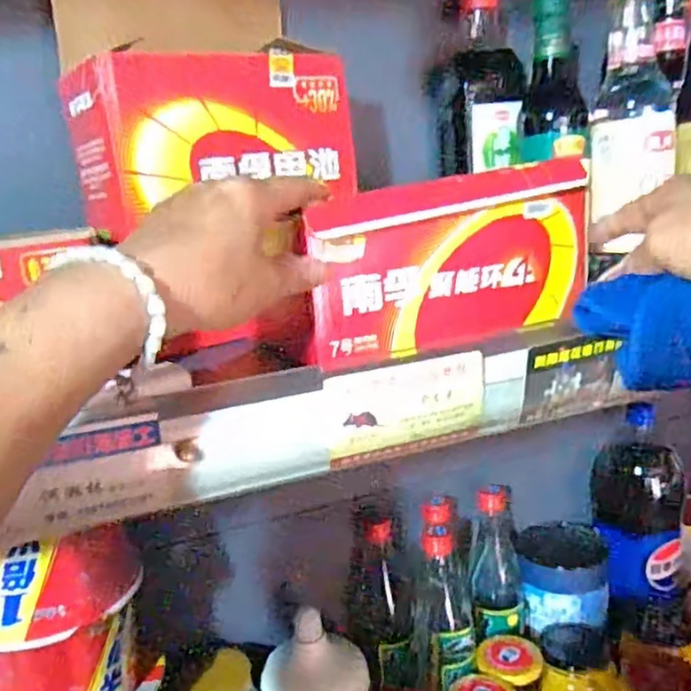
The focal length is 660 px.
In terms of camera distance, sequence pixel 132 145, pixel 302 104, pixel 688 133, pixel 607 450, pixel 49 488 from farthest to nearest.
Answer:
pixel 607 450
pixel 688 133
pixel 302 104
pixel 132 145
pixel 49 488

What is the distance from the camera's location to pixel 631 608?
2.331 ft

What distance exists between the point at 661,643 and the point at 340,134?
61.6 centimetres

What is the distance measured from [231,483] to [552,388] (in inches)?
7.26

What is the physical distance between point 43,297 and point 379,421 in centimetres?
17.3

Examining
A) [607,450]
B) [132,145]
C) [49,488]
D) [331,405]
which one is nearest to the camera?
[49,488]

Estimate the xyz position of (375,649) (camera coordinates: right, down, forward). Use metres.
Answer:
(0.029, 0.304, 0.643)

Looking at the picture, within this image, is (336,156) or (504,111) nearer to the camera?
(336,156)

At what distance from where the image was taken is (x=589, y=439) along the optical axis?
743mm

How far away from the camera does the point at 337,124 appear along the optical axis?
50.6cm

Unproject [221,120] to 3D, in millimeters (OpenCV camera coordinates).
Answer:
(-84, -150, 456)

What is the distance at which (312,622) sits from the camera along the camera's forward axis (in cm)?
64.2

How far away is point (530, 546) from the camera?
73.0cm

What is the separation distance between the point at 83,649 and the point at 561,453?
0.522 m

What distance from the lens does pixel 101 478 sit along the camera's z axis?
0.976ft

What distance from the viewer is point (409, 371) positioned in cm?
34.1

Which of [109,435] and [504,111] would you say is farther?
[504,111]

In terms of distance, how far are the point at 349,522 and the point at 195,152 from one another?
1.333 ft

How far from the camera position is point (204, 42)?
54.0 centimetres

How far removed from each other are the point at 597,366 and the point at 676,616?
47.8 cm

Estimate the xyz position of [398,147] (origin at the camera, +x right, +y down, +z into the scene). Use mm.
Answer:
(47, -176, 612)

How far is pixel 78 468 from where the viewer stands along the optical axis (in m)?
0.292

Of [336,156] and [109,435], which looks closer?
[109,435]
